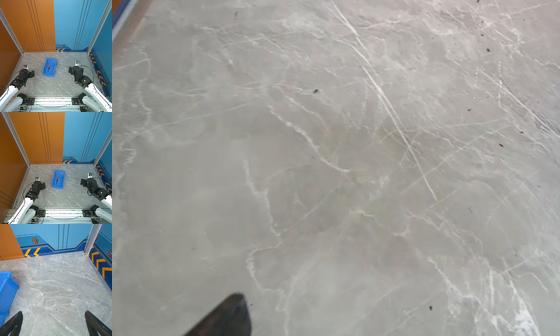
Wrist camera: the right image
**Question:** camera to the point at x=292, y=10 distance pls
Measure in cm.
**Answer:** About 33.1 centimetres.

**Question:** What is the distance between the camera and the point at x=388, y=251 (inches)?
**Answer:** About 10.0 inches.

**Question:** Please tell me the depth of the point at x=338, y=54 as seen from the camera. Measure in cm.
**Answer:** About 30.8 centimetres.

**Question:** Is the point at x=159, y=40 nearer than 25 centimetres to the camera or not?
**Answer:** No.

